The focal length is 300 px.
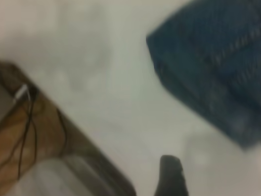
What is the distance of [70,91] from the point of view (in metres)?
0.545

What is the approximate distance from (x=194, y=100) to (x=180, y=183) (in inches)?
16.03

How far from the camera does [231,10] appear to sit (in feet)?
1.648

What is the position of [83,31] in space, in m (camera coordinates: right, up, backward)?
(-0.088, 0.124, -0.562)

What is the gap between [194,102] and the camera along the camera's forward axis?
1.632 ft

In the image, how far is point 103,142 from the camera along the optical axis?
1.698ft

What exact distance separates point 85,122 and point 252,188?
29.0 centimetres

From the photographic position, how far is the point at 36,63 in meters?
0.568

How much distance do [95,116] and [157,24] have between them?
0.197 meters

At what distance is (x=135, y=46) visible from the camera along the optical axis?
53.6 cm

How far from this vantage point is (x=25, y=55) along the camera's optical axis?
57.5 centimetres

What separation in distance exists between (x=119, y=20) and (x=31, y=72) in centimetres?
19.2

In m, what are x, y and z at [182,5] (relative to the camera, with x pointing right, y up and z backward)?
(0.090, 0.160, -0.522)

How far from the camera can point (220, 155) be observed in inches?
19.02

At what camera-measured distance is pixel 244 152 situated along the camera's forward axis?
47.8cm

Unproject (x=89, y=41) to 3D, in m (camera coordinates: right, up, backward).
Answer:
(-0.075, 0.104, -0.556)

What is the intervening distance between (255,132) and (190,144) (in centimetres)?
10.3
